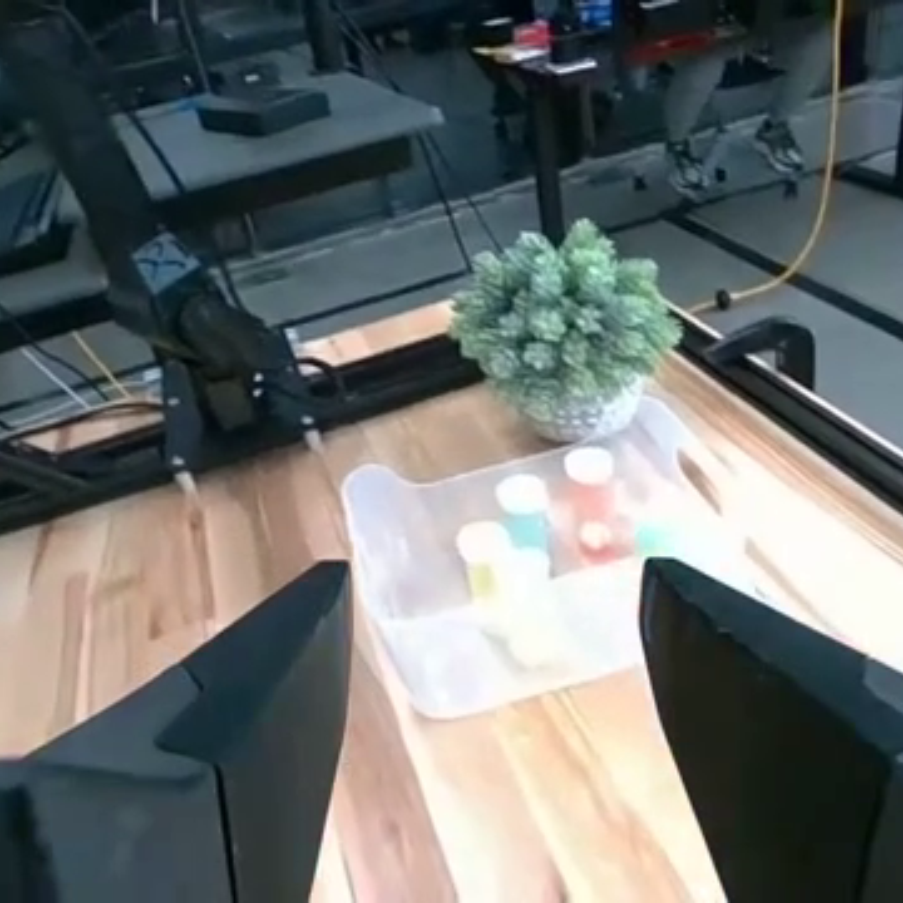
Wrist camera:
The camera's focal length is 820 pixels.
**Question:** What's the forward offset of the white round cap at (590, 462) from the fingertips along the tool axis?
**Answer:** about 34.2 cm

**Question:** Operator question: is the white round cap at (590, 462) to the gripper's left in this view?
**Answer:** nope

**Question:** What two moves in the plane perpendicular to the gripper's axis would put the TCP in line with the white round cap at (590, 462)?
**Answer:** 8.0 cm to the right; 11.7 cm down

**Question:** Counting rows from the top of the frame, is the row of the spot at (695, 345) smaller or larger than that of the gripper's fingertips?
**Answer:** smaller

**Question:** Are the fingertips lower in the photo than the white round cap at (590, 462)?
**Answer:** yep

